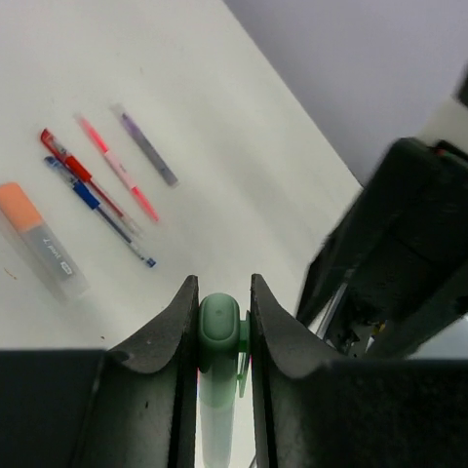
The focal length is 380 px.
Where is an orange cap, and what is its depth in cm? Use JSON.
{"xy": [10, 197], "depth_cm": 33.2}
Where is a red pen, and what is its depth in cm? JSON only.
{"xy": [68, 160], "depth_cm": 38.5}
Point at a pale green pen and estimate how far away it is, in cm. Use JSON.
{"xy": [221, 331], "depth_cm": 12.1}
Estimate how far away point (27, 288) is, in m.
0.330
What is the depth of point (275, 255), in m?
0.532
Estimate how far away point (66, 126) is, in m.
0.407
